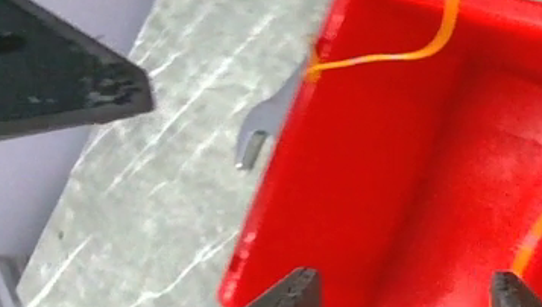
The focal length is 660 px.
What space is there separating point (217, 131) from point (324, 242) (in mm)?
166

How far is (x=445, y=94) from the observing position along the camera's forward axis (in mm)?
291

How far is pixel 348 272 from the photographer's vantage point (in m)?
0.291

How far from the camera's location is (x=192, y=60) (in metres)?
0.469

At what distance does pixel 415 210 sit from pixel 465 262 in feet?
0.119

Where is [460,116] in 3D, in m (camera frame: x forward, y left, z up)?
(0.287, -0.084, 0.017)

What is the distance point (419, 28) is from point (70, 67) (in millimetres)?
122

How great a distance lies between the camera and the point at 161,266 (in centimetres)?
44.4

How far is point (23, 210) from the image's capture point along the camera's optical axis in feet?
2.029

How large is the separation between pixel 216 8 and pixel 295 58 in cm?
9.4

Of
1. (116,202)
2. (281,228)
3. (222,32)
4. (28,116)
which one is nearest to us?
(28,116)

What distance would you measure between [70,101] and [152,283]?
0.869 ft

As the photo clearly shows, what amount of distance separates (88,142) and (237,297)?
1.057 feet

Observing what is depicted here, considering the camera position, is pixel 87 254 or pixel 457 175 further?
pixel 87 254

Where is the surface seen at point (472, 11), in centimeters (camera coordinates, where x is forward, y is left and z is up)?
(20.2, -6.3, 4.5)

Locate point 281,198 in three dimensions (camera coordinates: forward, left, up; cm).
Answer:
(26.2, -0.5, -1.8)

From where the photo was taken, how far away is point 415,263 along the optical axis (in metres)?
0.290

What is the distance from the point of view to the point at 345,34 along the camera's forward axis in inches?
9.94

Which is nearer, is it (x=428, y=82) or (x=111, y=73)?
(x=111, y=73)

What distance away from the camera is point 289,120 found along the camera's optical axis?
0.260 m

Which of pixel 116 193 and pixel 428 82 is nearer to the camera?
pixel 428 82

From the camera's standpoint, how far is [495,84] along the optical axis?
27.5 cm

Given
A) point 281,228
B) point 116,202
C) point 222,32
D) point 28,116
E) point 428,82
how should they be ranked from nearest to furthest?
point 28,116 → point 281,228 → point 428,82 → point 222,32 → point 116,202
